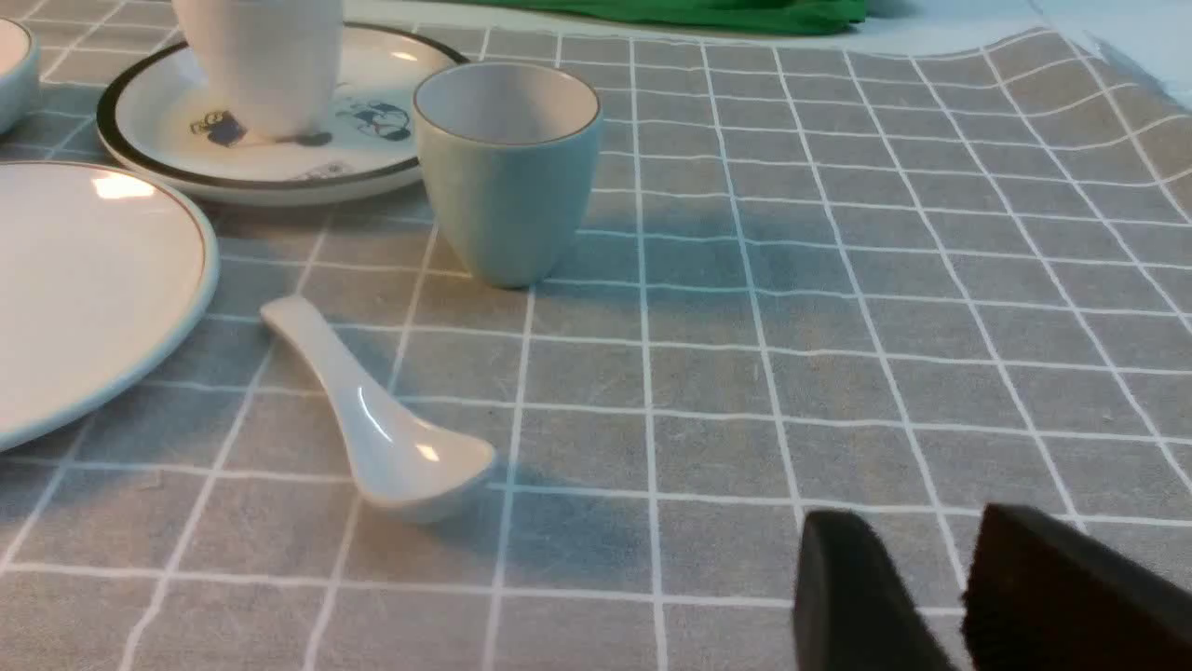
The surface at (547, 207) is 47 millimetres above the table.
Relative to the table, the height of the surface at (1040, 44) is 21 millimetres.
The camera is 229 millimetres above the table.
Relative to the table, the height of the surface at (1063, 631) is 146 millimetres.
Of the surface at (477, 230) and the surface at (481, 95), the surface at (481, 95) is higher.
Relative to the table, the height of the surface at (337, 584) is 0 millimetres.
